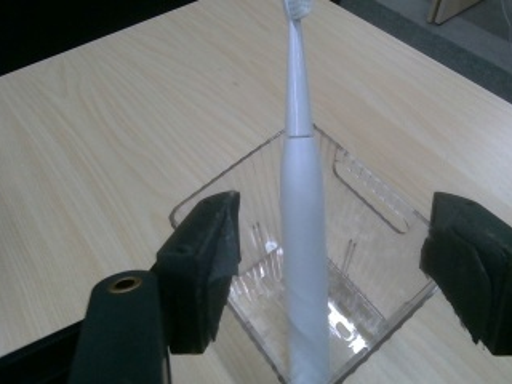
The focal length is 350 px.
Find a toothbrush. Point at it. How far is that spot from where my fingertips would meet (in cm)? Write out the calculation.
Where the fingertips would meet: pixel (329, 212), depth ≈ 11.2 cm
Toothbrush: pixel (303, 218), depth ≈ 18.2 cm
Ahead = object depth − fingertip depth = 18.2 − 11.2 = 7.0 cm
Right of the fingertips ≈ -0.8 cm
Down from the fingertips ≈ 0.7 cm
Straight-line distance = √(ahead² + right² + down²) = √(7.0² + (-0.8)² + 0.7²) = 7.1 cm
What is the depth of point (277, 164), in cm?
20.4
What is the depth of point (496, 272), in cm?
7.0
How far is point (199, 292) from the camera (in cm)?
6.9
